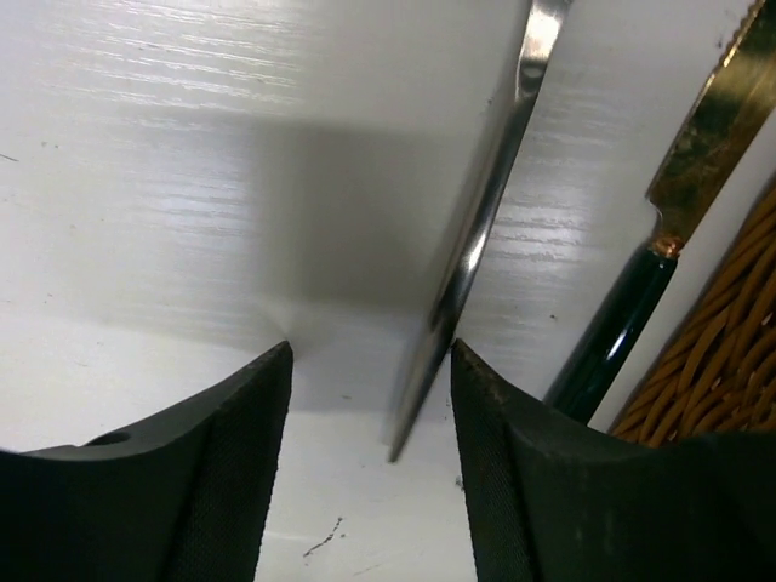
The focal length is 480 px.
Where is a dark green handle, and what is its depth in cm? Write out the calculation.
Pixel: (580, 387)
Opposite edges: (593, 320), (633, 345)
Span in pixels = √((633 − 593)² + (345 − 320)²) = 47 px
Real span ≈ 1.4 cm
Distance from the camera = focal length × real span / span in pixels = 480 × 1.4 / 47 = 14.3 cm
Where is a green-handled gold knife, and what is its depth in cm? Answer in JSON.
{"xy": [736, 100], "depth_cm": 10.7}
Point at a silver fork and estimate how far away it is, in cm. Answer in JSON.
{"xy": [483, 200], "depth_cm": 12.1}
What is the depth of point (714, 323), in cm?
13.8
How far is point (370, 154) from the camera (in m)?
0.113
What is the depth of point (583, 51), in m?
0.101
